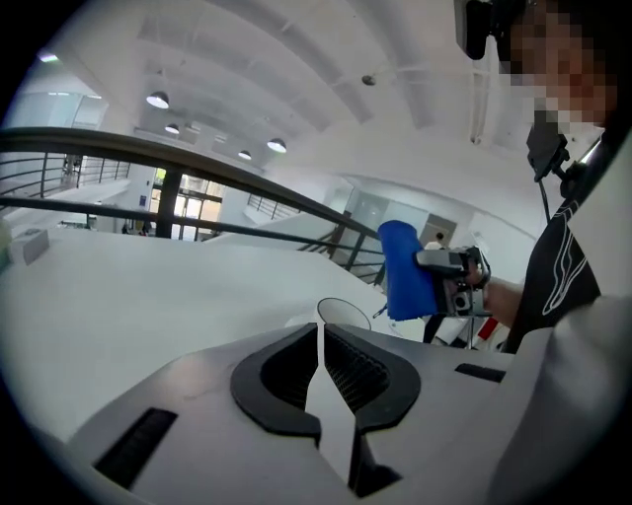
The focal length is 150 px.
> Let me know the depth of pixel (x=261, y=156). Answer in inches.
227.1 inches
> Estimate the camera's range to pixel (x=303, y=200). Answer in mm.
782 millimeters
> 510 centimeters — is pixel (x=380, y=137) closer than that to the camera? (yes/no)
Yes
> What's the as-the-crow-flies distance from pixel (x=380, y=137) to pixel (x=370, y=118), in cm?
77.8 centimeters
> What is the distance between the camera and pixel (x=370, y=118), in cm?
308.6 centimeters
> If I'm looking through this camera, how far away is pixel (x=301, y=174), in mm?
4731 millimeters
